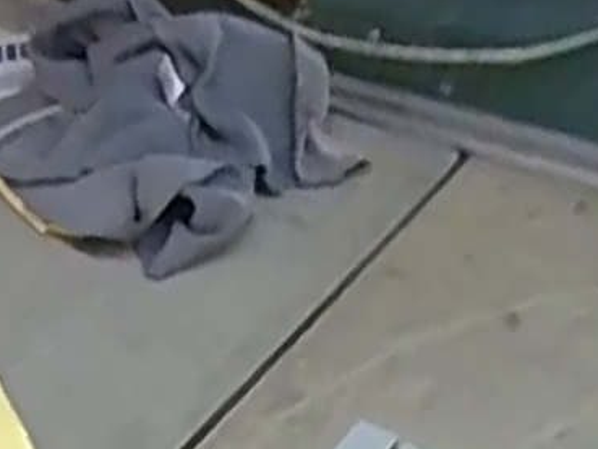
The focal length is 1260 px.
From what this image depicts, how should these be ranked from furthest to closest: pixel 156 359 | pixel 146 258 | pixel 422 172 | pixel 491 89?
pixel 491 89, pixel 422 172, pixel 146 258, pixel 156 359

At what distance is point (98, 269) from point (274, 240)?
0.10 metres

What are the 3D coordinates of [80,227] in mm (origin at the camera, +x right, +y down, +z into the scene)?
(-130, 2, 740)

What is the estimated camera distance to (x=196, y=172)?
73.5cm

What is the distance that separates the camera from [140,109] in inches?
30.83

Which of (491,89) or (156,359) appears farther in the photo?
(491,89)

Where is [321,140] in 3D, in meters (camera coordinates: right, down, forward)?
(0.014, -0.054, 0.815)

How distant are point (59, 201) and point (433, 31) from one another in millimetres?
365

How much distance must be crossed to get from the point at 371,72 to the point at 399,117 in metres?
0.06

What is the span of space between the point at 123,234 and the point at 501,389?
237 mm

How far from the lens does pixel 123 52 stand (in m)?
0.81

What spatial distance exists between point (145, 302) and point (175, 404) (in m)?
0.09

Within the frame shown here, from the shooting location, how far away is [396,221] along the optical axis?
765mm

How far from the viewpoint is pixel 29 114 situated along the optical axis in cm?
84.8

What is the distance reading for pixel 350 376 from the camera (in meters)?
0.64

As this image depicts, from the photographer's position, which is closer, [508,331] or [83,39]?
[508,331]

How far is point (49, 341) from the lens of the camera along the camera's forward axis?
67.0 cm

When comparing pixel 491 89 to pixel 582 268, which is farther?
pixel 491 89

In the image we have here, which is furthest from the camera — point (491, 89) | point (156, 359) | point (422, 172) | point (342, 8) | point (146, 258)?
point (342, 8)

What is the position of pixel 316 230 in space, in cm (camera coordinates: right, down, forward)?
(1.0, 0.4, 75.5)

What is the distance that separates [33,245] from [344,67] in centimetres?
27.1

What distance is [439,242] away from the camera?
0.74 metres

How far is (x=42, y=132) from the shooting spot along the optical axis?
2.728 ft
